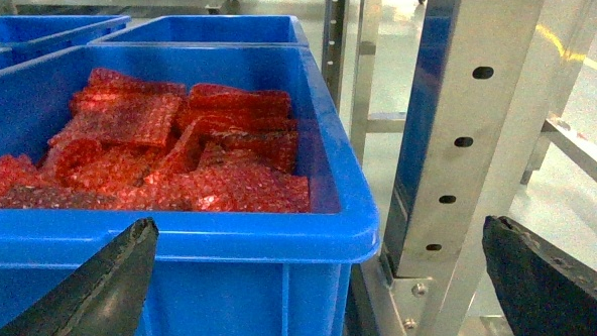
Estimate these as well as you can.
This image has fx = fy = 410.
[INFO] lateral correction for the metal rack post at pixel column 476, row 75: right
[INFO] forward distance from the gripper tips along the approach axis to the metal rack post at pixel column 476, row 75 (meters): 0.158
